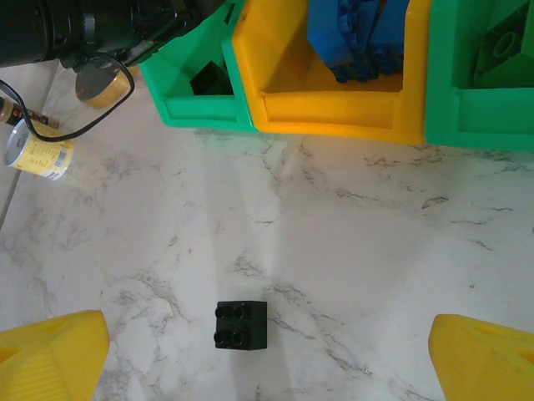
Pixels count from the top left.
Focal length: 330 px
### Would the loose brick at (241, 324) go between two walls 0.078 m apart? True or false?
True

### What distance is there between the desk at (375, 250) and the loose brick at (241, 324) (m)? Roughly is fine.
0.10

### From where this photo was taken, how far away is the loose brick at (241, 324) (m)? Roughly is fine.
0.22

